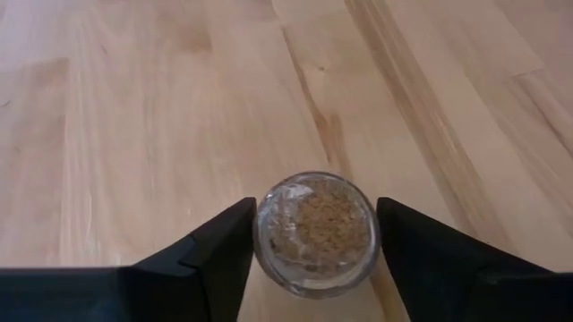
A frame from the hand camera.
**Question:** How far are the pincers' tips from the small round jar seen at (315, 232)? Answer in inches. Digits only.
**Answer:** 0.9

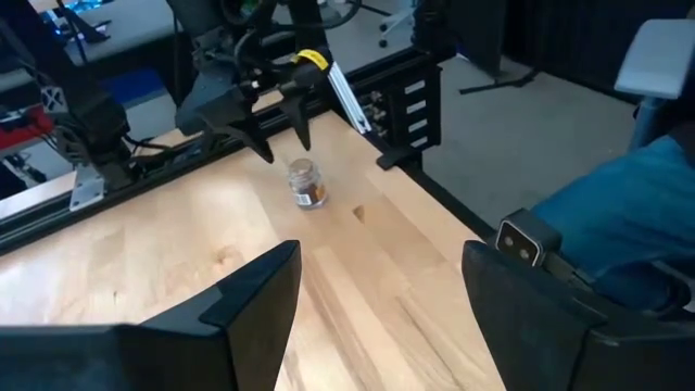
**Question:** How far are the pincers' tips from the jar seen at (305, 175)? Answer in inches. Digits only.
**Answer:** 13.0

